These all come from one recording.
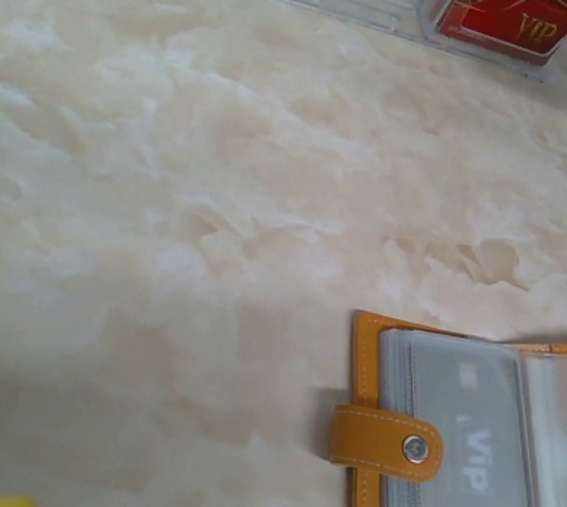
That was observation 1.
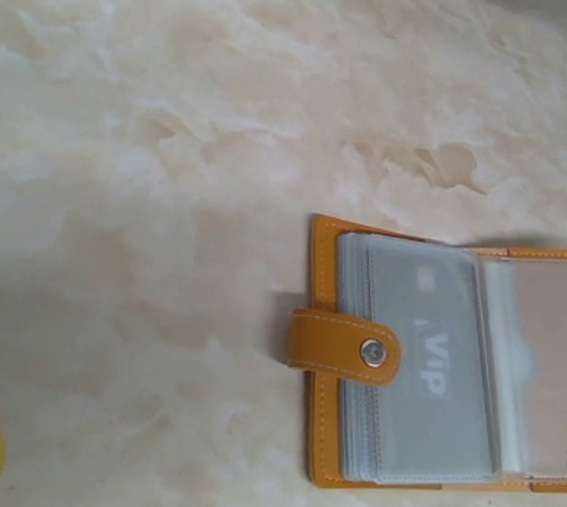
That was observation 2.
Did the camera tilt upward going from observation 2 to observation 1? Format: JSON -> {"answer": "yes"}
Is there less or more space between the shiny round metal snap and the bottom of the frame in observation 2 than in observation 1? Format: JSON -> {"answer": "more"}
